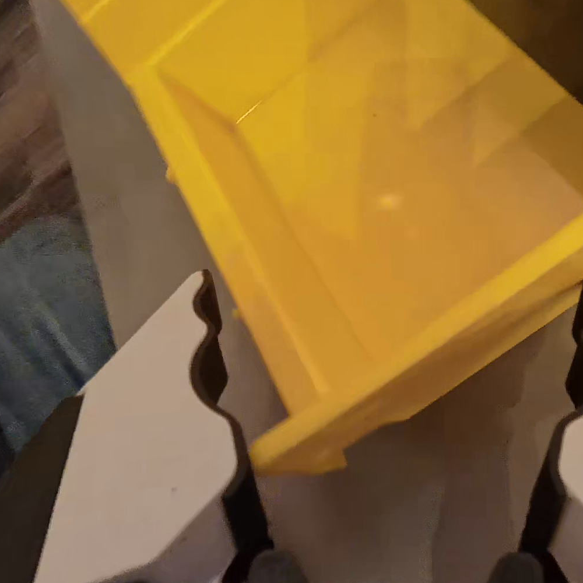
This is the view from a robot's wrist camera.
1. Depth to the spot at (174, 119), please. Report lengths in cm.
21.1
2. Between the spot at (540, 140) and the spot at (481, 120), how far is it (cm)?
2.7
3. Give me the range from the camera to the spot at (267, 498). Report lengths in cm.
19.9
4. Relative to the spot at (514, 270), how far back does the spot at (540, 140) sit (cm)?
8.0
5. What's the depth of the spot at (481, 120) in this frame (cm)?
19.0
